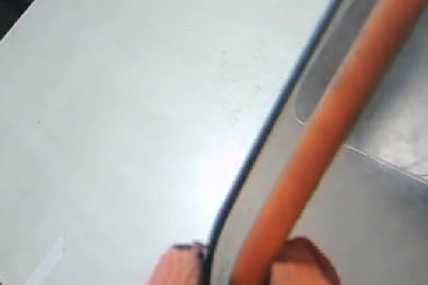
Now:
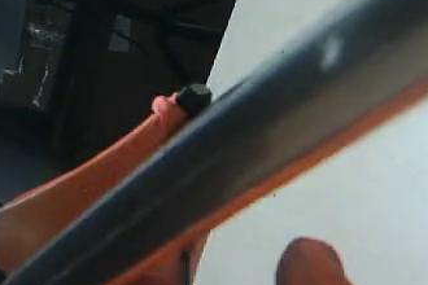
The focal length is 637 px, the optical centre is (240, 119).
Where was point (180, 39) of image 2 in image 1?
[4, 5]
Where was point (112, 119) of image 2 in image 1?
out of view
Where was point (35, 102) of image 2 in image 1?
out of view
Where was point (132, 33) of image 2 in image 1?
out of view
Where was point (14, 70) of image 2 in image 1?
out of view
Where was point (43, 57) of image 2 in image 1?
out of view
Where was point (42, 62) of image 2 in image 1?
out of view
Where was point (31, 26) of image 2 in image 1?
out of view
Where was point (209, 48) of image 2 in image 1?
hidden
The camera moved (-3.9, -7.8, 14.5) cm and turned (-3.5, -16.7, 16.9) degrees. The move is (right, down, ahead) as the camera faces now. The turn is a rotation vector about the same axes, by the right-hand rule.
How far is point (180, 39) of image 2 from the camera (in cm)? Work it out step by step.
In image 1: (4, 5)
Lens distortion: small
Corrected for the turn = (4, 5) rotated by (3.5, 16.7, -16.9) degrees = (169, 17)
Disparity in y = 17 - 39 = -22 px
Pixels from centre = 17 - 119 = -102 px
Depth = (focal length * move down - pixels from centre * move ahead) / disparity = (637 * (-7.8) - (-102) * 14.5) / (-22) = (-4968.6 - (-1479)) / (-22) = -3489.6 / (-22) = 158.6 cm
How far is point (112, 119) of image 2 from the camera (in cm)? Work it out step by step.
In image 1: out of view, so can't triangulate
Estimated depth: about 172.2 cm
